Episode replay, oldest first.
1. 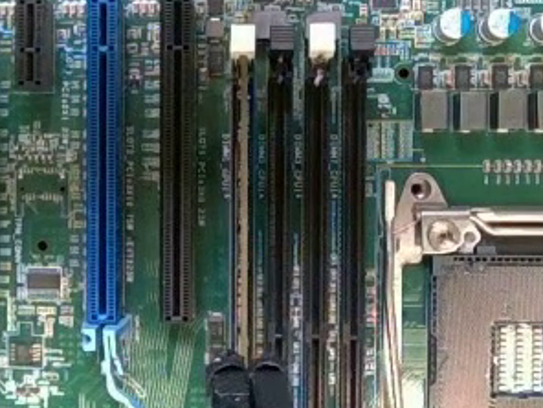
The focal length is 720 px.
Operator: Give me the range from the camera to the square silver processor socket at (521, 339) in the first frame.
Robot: Around 21.0 centimetres.
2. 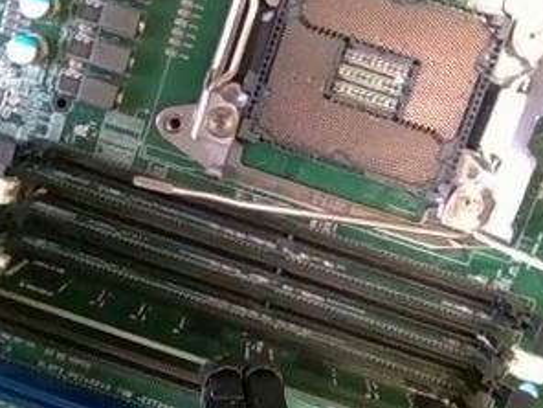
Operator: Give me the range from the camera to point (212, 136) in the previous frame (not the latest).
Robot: Close to 20.5 centimetres.
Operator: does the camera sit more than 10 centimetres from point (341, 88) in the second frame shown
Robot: yes
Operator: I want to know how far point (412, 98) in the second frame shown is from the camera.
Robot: The depth is 19.8 centimetres.
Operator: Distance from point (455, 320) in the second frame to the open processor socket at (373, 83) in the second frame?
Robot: I'd say 6.9 centimetres.
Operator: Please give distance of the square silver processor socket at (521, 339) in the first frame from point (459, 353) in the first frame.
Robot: Roughly 1.8 centimetres.
